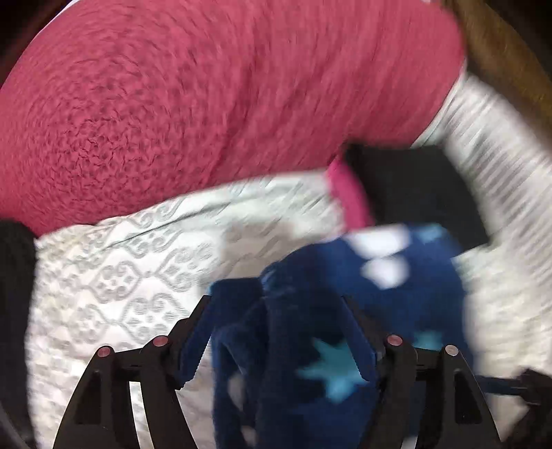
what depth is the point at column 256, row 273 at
258 millimetres
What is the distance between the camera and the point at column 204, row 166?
273 millimetres
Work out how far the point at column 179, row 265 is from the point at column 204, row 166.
139 millimetres
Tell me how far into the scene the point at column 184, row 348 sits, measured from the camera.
69 millimetres
